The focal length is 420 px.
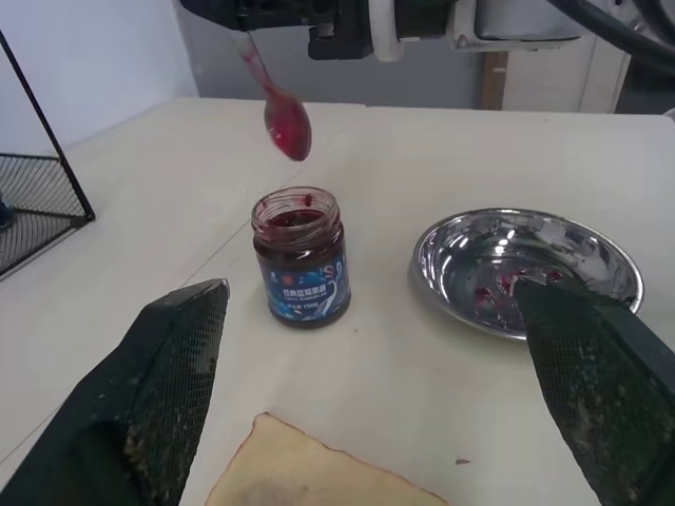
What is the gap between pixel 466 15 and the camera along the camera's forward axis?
17.6 centimetres

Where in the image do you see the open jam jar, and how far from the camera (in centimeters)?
[301,256], 23.2 centimeters

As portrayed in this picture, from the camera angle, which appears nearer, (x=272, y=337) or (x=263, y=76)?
(x=263, y=76)

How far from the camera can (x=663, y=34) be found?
13.9 centimetres

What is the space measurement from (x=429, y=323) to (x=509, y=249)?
89 mm

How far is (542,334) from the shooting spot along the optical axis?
0.289 feet

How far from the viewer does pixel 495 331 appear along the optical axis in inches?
8.78

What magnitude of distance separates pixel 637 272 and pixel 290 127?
22.3 cm

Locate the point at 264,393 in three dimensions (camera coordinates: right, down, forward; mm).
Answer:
(-40, 76, 233)

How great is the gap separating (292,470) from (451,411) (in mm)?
85

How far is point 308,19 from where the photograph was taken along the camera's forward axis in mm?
192

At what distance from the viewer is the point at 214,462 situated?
0.20 m

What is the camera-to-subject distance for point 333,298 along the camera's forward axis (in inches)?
10.11

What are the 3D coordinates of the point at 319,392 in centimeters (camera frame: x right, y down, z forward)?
(-1.0, 7.4, 23.0)

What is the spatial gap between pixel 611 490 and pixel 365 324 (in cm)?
20.3

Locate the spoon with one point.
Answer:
[277,105]

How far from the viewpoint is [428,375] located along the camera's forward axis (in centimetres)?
23.2

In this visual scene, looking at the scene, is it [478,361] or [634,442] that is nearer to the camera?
[634,442]

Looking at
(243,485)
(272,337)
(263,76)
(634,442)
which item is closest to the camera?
(634,442)
